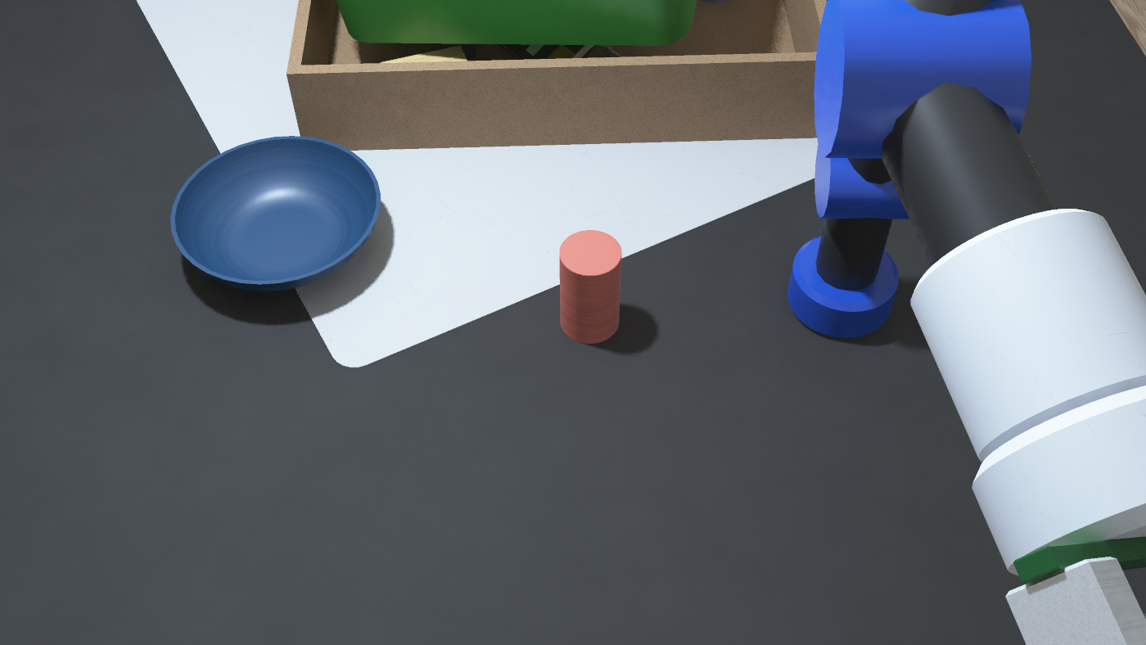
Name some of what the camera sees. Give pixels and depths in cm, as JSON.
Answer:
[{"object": "cylinder", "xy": [589, 286], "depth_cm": 79.4}]

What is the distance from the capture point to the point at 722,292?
2.846ft

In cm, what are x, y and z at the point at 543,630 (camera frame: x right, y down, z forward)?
(-1.6, 17.3, 70.7)

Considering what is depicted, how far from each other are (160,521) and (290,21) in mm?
482

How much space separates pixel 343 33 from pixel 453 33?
0.454ft

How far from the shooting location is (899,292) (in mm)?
867

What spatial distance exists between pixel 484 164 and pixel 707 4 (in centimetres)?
26.5

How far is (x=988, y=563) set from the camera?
73.4cm

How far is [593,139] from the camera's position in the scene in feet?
3.144

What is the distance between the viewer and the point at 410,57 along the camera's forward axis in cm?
97.6

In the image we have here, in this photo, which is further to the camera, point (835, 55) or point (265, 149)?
point (265, 149)

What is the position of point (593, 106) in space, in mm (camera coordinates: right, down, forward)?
(15, -160, 933)

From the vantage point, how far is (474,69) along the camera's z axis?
0.903 metres

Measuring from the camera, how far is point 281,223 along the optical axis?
0.903 metres

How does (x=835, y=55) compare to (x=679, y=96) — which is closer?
(x=835, y=55)

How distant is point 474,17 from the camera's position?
3.062 ft

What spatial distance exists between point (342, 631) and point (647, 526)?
7.33 inches

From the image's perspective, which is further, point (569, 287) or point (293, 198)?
point (293, 198)
